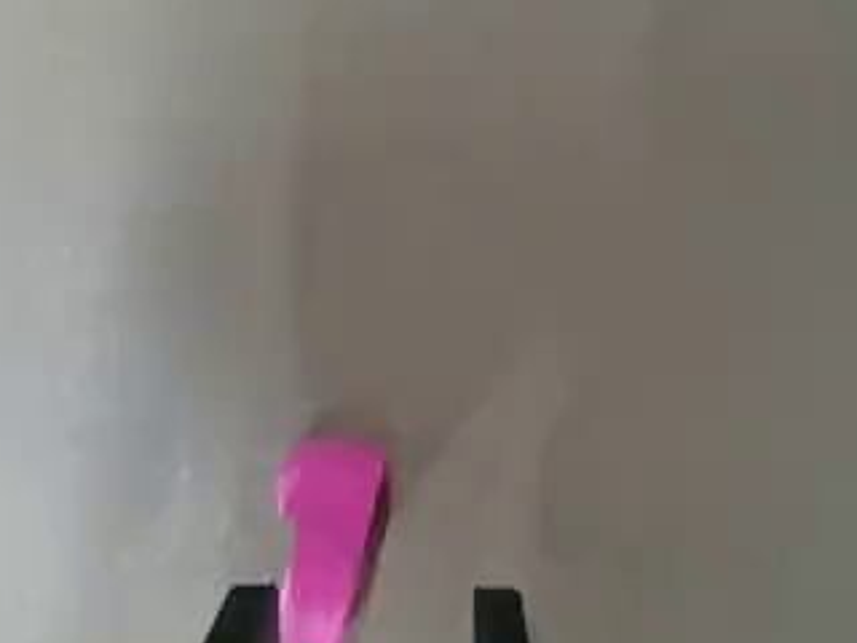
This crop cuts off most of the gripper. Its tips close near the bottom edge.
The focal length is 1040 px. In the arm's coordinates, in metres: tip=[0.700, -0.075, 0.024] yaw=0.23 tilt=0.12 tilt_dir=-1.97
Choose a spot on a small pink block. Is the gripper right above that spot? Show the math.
Small pink block: pixel (336, 475)
Where the gripper would land: (397, 565)
Offset right in the picture ≈ -0.009 m
Offset up in the picture ≈ 0.020 m
Picture right, in the arm's axes = (cos(yaw), sin(yaw)) = (cos(0.23), sin(0.23)) = (0.974, 0.228)
Picture up, in the arm's axes = (-sin(yaw), cos(yaw)) = (-0.228, 0.974)
Move = offset right * picture right + offset up * picture up = -0.009 * (0.974, 0.228) + 0.020 * (-0.228, 0.974) = (-0.013, 0.017) m
Goal = tip + move = (0.700, -0.075) + (-0.013, 0.017) = (0.687, -0.058) m
Length of the move = sqrt((-0.013)^2 + 0.017^2) = 0.021 m
Lined up (within 0.02 m)? 0.021 >= 0.02, so no
